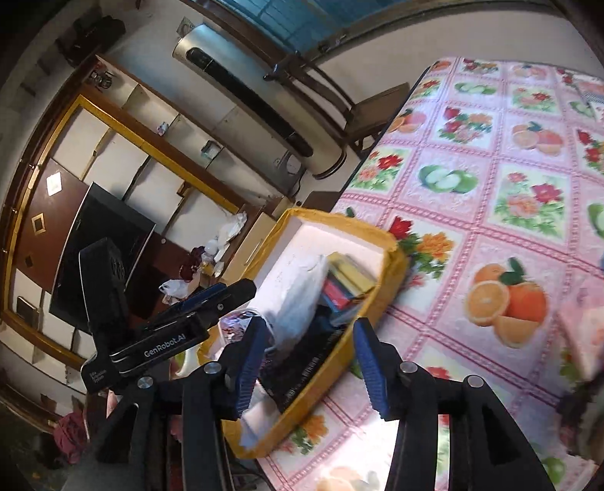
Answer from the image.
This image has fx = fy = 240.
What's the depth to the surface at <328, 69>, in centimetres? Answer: 132.7 cm
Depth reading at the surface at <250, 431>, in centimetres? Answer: 23.6 cm
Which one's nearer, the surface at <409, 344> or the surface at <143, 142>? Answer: the surface at <409, 344>
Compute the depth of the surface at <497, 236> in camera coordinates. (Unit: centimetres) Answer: 17.5 cm
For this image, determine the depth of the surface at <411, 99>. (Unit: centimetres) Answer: 36.4 cm
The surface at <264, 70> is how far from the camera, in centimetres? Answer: 143.9 cm
